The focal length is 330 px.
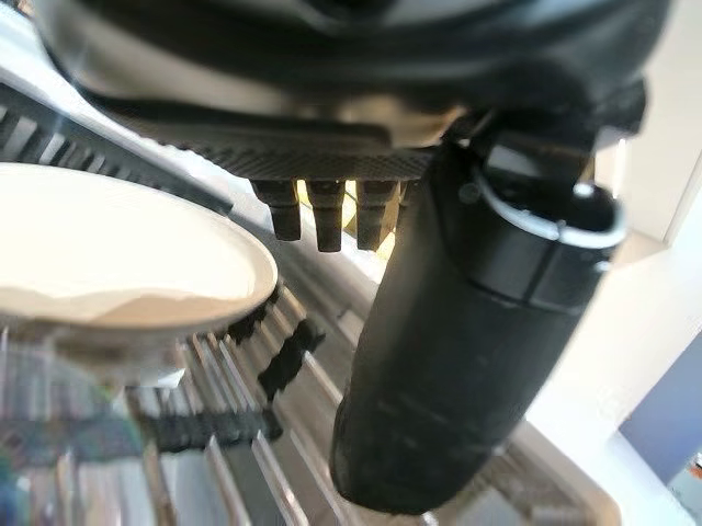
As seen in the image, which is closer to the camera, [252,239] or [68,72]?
[68,72]

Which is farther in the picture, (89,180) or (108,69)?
(89,180)

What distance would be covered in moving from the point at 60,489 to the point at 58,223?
0.186 meters

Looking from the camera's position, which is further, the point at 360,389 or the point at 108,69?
the point at 360,389

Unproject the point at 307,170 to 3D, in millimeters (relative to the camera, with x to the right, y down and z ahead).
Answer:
(-13, -24, 75)

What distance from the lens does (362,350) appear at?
0.242 feet

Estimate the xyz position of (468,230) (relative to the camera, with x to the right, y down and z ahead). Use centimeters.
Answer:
(1.6, -0.7, 5.0)

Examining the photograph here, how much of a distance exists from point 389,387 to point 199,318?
143 millimetres

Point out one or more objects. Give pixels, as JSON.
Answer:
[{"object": "plate", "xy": [122, 251]}]

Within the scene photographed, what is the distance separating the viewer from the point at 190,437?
17.2cm

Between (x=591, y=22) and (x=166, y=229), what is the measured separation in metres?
0.293

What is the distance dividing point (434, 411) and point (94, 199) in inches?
11.31

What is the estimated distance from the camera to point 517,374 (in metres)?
0.058

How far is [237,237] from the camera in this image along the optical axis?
0.903 ft

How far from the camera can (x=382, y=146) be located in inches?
2.48

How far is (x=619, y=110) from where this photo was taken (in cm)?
5.3

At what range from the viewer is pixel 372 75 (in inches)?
1.91

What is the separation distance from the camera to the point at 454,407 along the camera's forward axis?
0.062 meters
